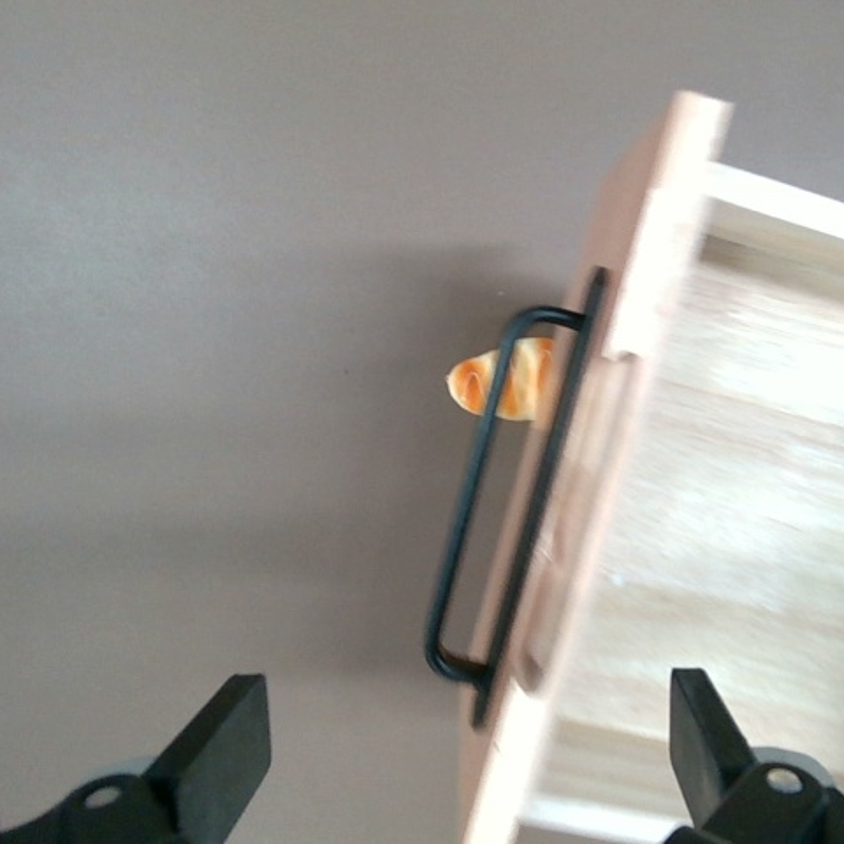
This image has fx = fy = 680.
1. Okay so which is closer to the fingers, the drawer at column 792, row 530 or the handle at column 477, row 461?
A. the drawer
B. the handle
B.
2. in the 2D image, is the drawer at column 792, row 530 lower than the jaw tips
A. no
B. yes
A.
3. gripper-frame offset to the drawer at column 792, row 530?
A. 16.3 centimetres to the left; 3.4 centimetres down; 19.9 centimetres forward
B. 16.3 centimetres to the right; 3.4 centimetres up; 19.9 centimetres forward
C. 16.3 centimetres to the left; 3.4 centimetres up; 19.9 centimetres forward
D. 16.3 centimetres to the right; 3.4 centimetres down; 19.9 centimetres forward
D.
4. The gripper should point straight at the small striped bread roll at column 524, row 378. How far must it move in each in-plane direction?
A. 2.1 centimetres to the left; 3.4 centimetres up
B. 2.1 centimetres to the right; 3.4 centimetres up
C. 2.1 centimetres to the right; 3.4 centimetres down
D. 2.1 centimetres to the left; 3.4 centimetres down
B.
